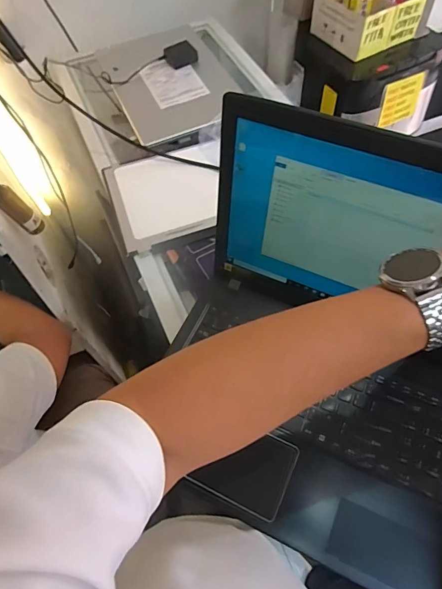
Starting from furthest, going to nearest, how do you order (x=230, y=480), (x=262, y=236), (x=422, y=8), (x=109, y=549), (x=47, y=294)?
(x=422, y=8) > (x=47, y=294) > (x=262, y=236) > (x=230, y=480) > (x=109, y=549)

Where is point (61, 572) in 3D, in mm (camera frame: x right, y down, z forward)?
(-71, 124, 178)

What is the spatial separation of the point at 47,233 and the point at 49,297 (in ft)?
0.971

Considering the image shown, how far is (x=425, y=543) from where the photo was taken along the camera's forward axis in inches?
15.06

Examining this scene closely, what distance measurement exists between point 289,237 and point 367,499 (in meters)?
0.296

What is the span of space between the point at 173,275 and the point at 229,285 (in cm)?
9.7

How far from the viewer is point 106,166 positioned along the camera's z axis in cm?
69.7

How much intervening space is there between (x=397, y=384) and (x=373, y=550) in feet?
0.581

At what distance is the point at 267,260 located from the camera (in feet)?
1.645

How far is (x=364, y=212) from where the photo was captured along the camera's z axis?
1.281 ft

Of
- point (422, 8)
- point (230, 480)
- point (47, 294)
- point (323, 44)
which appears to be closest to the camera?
point (230, 480)

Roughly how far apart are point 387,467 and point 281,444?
11.6 centimetres

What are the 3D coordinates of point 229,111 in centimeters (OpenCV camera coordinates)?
(0.9, -18.6, 39.7)

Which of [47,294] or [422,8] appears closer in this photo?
[47,294]

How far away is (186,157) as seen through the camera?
2.360 ft

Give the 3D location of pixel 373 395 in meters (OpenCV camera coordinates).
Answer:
(0.182, 0.121, 0.459)

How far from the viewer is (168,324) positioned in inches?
21.34

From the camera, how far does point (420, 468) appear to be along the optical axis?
0.418 meters

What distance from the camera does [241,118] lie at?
399 millimetres

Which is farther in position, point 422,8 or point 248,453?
point 422,8

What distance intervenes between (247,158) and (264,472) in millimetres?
344

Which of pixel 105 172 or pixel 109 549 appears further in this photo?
pixel 105 172

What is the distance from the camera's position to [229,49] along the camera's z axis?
90.5 cm
